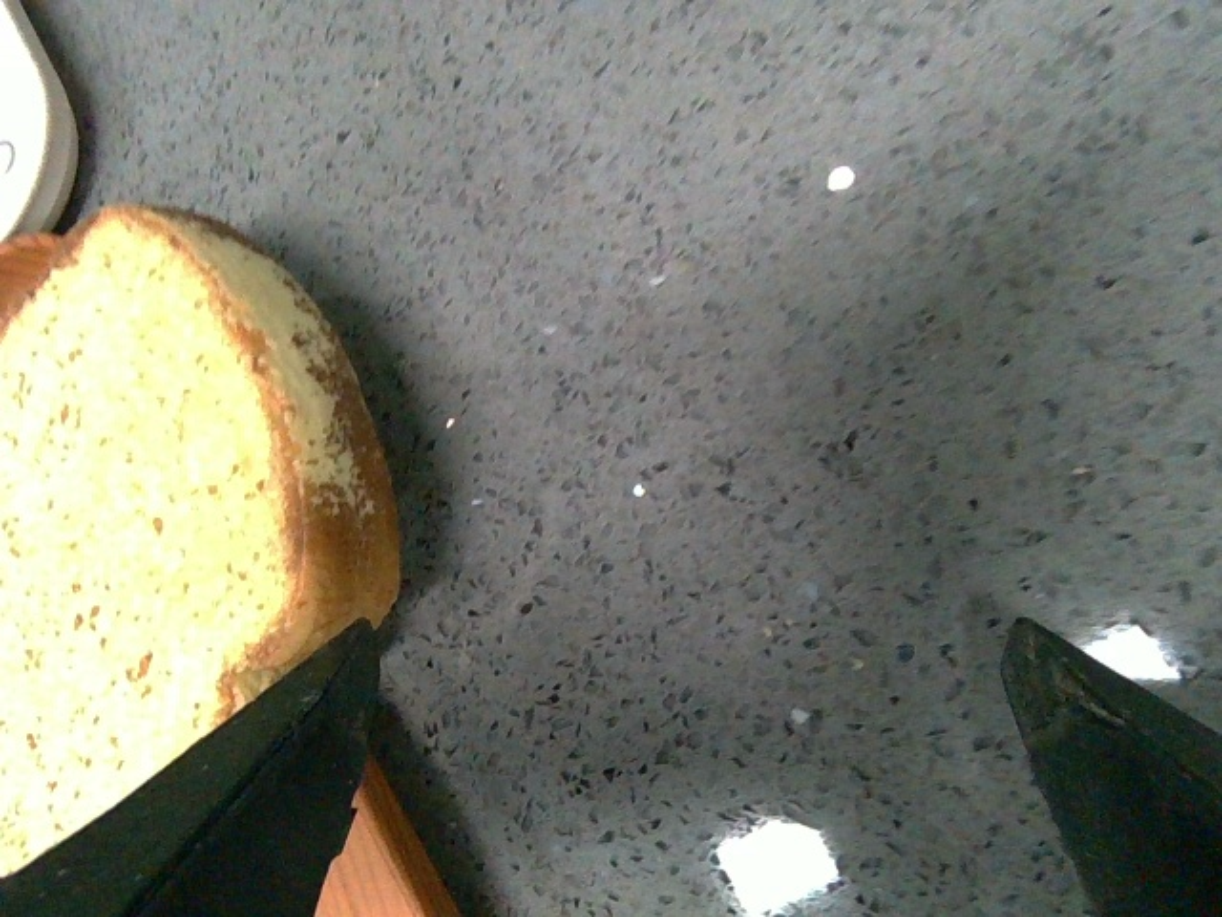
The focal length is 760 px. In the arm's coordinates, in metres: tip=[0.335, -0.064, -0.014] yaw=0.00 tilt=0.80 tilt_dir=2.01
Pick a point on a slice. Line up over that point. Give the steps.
Slice: at (197, 501)
Where the gripper would land: (731, 632)
Gap right in the image ≈ -0.080 m
Gap up in the image ≈ 0.019 m
Image right, in the arm's axes = (cos(yaw), sin(yaw)) = (cos(0.00), sin(0.00)) = (1.000, 0.000)
Image up, in the arm's axes = (-sin(yaw), cos(yaw)) = (0.000, 1.000)
Move = gap right · image right + gap up · image up = -0.080 · (1.000, 0.000) + 0.019 · (0.000, 1.000) = (-0.080, 0.019) m
Target = tip + move = (0.335, -0.064) + (-0.080, 0.019) = (0.255, -0.045) m
Length of the move = √((-0.080)² + 0.019²) = 0.082 m
Lined up before the move (within 0.02 m)? 0.082 ≥ 0.02, so no
